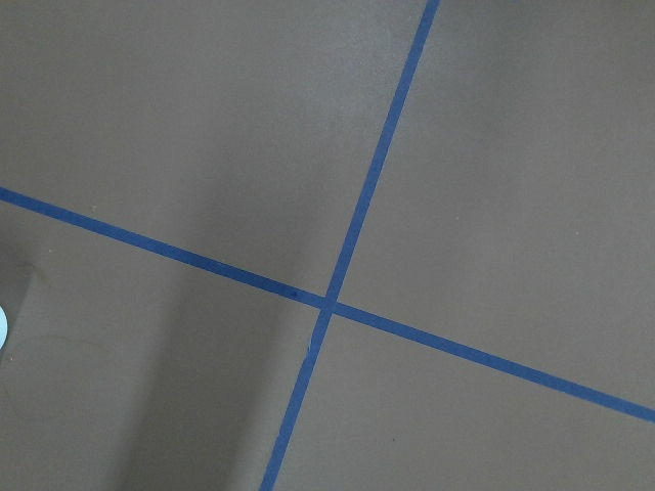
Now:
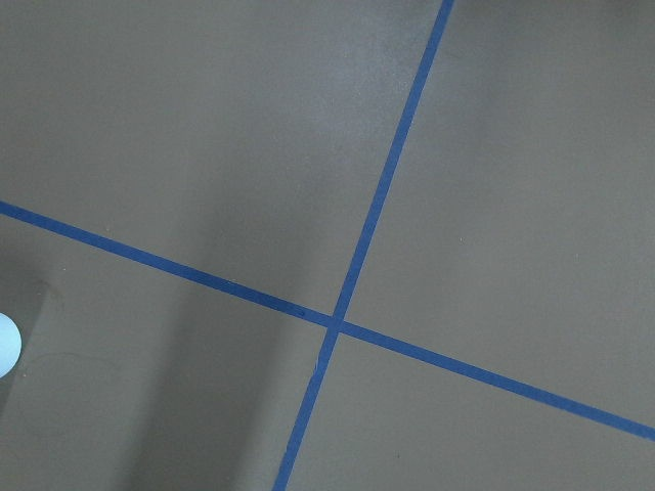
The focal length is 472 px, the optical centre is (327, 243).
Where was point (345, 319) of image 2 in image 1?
[338, 300]
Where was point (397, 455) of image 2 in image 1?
[392, 439]
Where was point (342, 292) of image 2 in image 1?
[335, 272]
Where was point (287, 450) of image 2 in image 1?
[279, 434]
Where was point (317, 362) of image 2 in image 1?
[310, 345]
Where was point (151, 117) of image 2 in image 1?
[138, 94]
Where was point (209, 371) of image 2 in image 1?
[199, 354]
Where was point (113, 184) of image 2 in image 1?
[99, 164]
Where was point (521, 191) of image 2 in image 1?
[520, 168]
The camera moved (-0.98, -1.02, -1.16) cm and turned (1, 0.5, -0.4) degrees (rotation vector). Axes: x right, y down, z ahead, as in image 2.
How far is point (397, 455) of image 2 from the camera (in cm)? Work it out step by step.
Match in image 1: (392, 439)
Lens distortion: small
Corrected for the turn = (392, 439) rotated by (-1, -0.5, 0.4) degrees = (387, 449)
Parallax in x = 387 − 397 = -10 px
Pixels from centre = 387 − 327 = 60 px
Depth = (focal length × move right − pixels from centre × move ahead) / parallax = (472 × (-0.98) − 60 × (-1.16)) / (-10) = (-462.56 − (-69.6)) / (-10) = -392.96 / (-10) = 39.3 cm
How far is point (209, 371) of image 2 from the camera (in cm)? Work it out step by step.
Match in image 1: (199, 354)
Lens distortion: small
Corrected for the turn = (199, 354) rotated by (-1, -0.5, 0.4) degrees = (193, 362)
Parallax in x = 193 − 209 = -16 px
Pixels from centre = 193 − 327 = -134 px
Depth = (focal length × move right − pixels from centre × move ahead) / parallax = (472 × (-0.98) − (-134) × (-1.16)) / (-16) = (-462.56 − 155.44) / (-16) = -618 / (-16) = 38.6 cm
